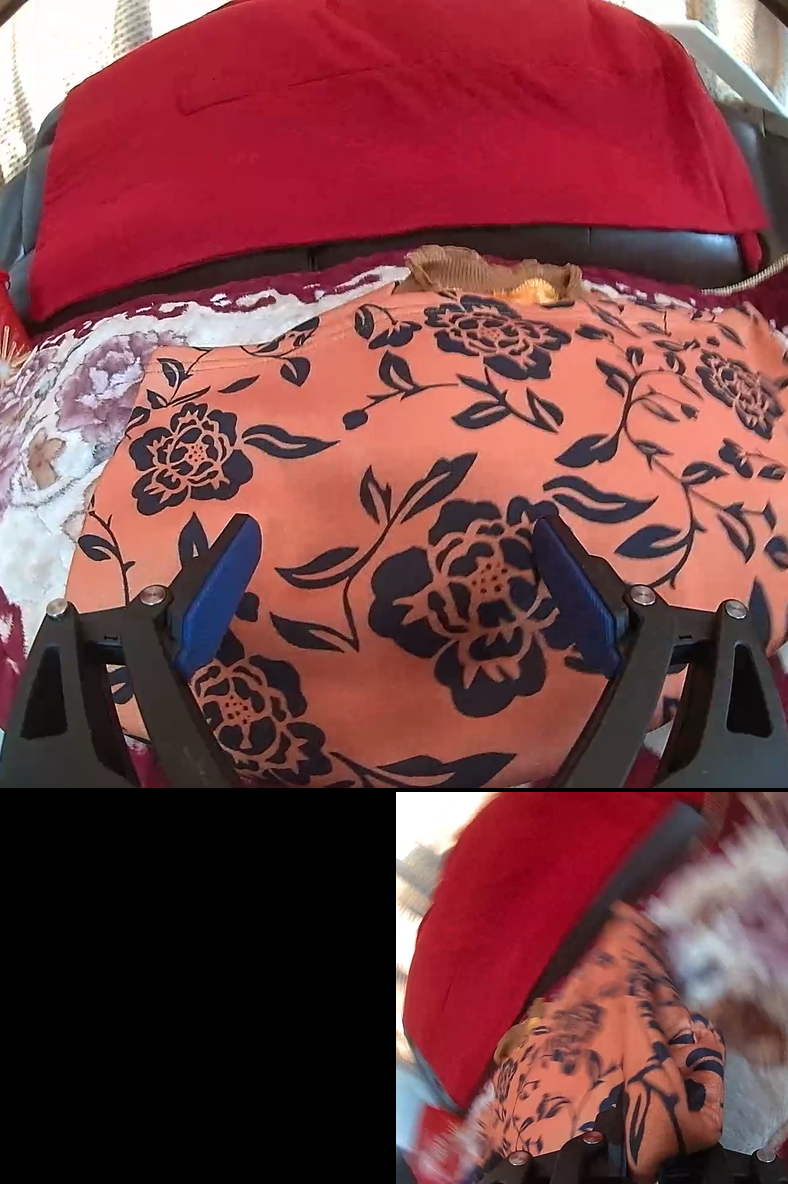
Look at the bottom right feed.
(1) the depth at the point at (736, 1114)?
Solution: About 0.101 meters
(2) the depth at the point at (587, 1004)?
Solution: About 0.246 meters
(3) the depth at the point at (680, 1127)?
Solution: About 0.067 meters
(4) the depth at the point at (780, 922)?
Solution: About 0.142 meters
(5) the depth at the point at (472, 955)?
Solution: About 0.545 meters
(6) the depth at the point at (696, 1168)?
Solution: About 0.057 meters
